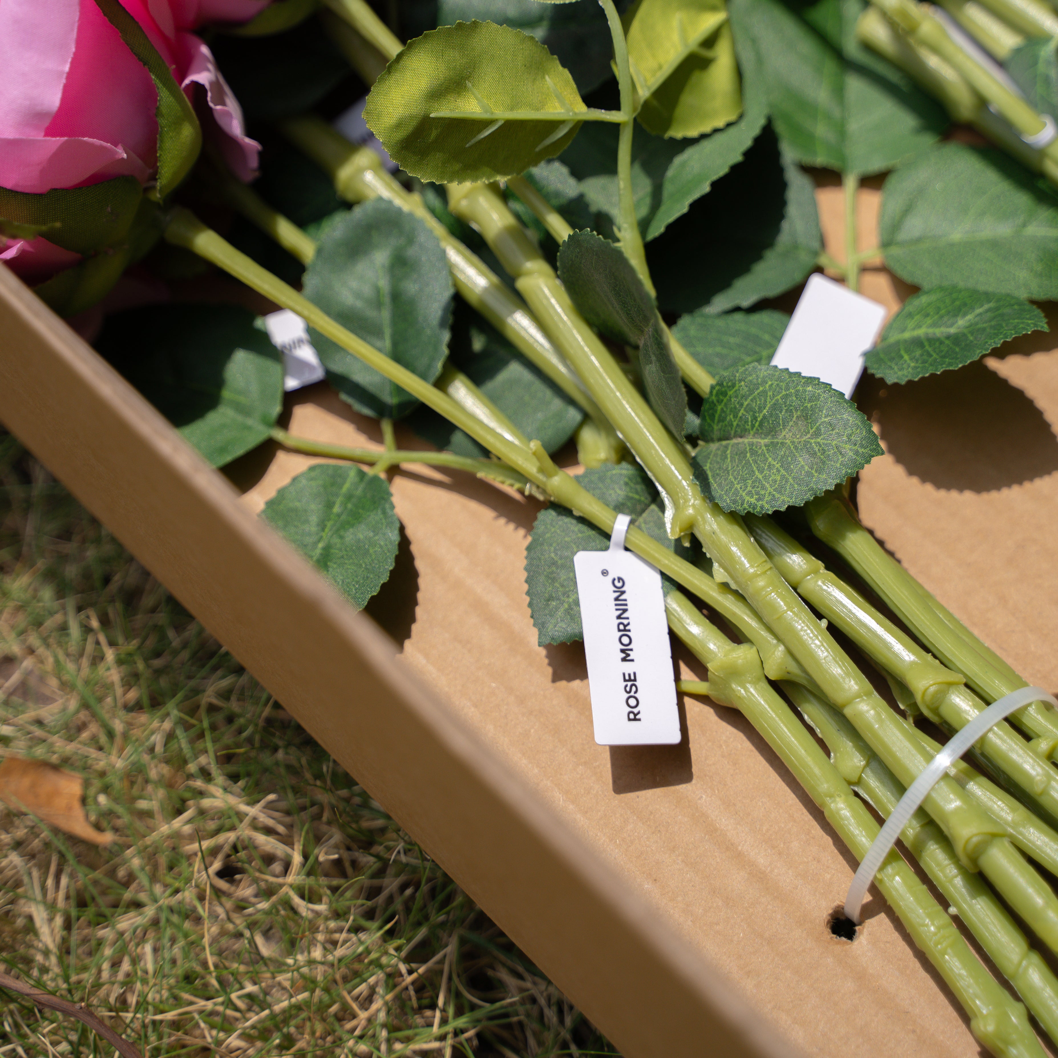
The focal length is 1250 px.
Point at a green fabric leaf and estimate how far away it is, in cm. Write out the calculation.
Pixel: (470, 101)
Opposite edges: (364, 111), (580, 98)
Span in the image = sqrt((580 - 364)^2 + (111 - 98)^2) = 216 px
Physical span: about 4.2 cm
Distance = focal length * physical span / span in the image = 1250 * 4.2 / 216 = 24.3 cm
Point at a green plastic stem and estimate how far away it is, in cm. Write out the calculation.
Pixel: (581, 346)
Opposite edges: (467, 184), (692, 524)
Span in the image = sqrt((692 - 467)^2 + (524 - 184)^2) = 408 px
Physical span: about 8.8 cm
Distance = focal length * physical span / span in the image = 1250 * 8.8 / 408 = 27.0 cm
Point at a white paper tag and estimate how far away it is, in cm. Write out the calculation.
Pixel: (626, 645)
Opposite edges: (618, 516), (641, 745)
Span in the image = sqrt((641 - 618)^2 + (745 - 516)^2) = 230 px
Physical span: about 4.9 cm
Distance = focal length * physical span / span in the image = 1250 * 4.9 / 230 = 26.6 cm
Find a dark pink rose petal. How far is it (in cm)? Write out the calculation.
Pixel: (220, 107)
Opposite edges: (185, 33), (252, 179)
Span in the image = sqrt((252 - 185)^2 + (179 - 33)^2) = 161 px
Physical span: about 3.5 cm
Distance = focal length * physical span / span in the image = 1250 * 3.5 / 161 = 27.2 cm
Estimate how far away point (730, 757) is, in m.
0.272
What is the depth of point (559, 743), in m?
0.276
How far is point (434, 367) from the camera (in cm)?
28.7
